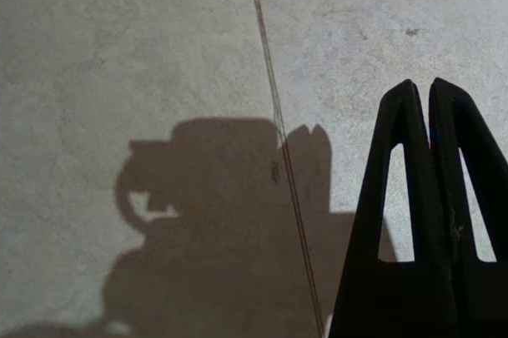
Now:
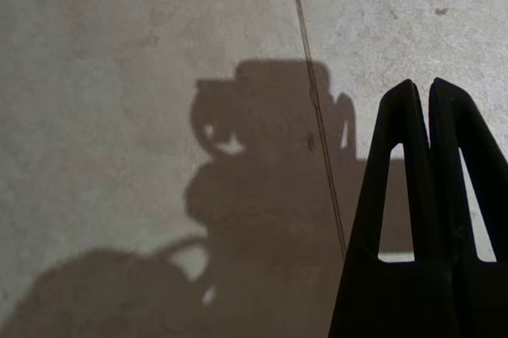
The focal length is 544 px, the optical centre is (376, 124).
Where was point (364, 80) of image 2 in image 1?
[332, 104]
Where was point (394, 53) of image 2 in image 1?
[365, 75]
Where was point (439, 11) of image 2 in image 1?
[410, 31]
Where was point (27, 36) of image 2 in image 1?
out of view
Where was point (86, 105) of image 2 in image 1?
[17, 135]
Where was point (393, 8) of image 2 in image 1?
[362, 28]
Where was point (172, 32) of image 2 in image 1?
[120, 53]
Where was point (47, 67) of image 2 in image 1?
out of view
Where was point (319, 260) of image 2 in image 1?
[286, 305]
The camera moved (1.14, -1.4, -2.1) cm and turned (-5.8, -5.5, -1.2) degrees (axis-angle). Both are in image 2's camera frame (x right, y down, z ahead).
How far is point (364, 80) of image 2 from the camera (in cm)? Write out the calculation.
Match in image 1: (332, 104)
Lens distortion: small
With the camera's turn undone = (332, 104) rotated by (5.8, 5.5, 1.2) degrees = (385, 48)
Parallax in y = 48 − 80 = -32 px
Pixels from centre = 48 − 124 = -76 px
Depth = (focal length × move down − pixels from centre × move ahead) / parallax = (544 × (-1.4) − (-76) × (-2.1)) / (-32) = (-761.6 − 159.6) / (-32) = -921.2 / (-32) = 28.8 cm
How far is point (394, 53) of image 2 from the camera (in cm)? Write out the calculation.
Match in image 1: (365, 75)
Lens distortion: small
With the camera's turn undone = (365, 75) rotated by (5.8, 5.5, 1.2) degrees = (419, 19)
Parallax in y = 19 − 53 = -34 px
Pixels from centre = 19 − 124 = -105 px
Depth = (focal length × move down − pixels from centre × move ahead) / parallax = (544 × (-1.4) − (-105) × (-2.1)) / (-34) = (-761.6 − 220.5) / (-34) = -982.1 / (-34) = 28.9 cm
